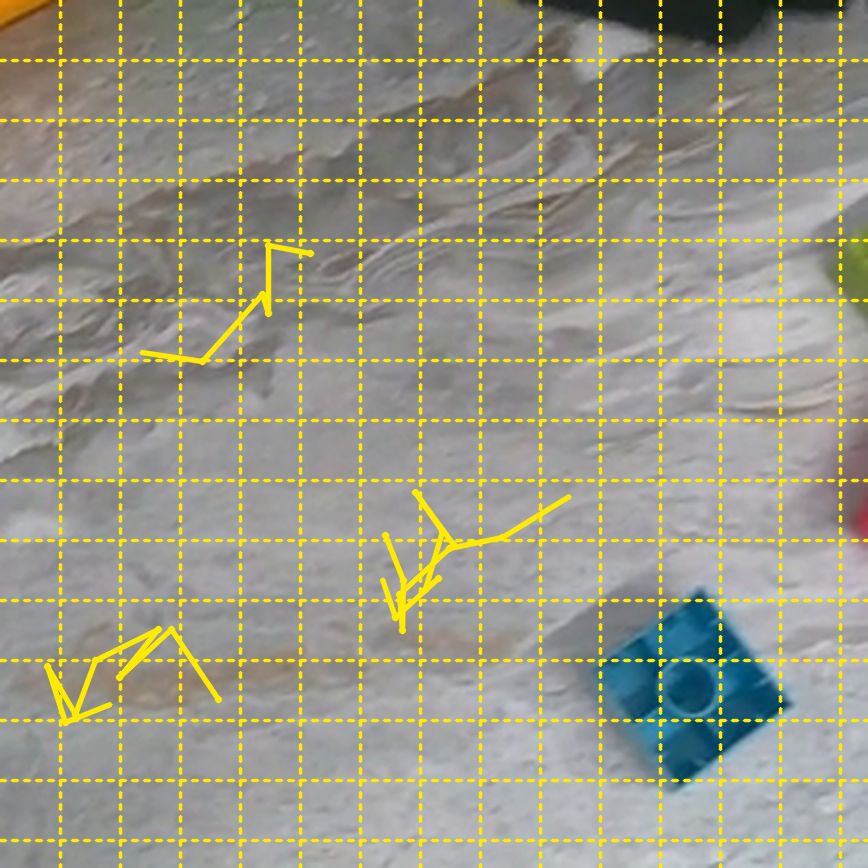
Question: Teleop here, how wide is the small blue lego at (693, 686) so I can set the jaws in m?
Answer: 0.033 metres

